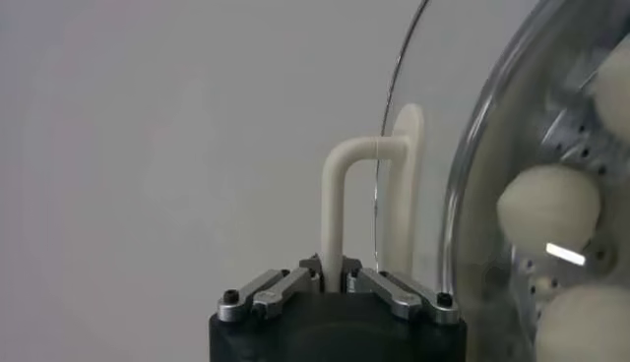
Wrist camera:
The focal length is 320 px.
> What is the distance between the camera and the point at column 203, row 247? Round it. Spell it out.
Fifty-seven centimetres
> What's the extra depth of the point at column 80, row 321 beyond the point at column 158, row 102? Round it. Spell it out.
Nine centimetres
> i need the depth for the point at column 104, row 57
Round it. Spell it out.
Fifty centimetres
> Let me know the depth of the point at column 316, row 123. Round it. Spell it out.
Fifty-one centimetres
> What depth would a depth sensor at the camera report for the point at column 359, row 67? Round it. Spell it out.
Forty-nine centimetres
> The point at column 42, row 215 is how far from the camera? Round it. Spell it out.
Fifty-five centimetres
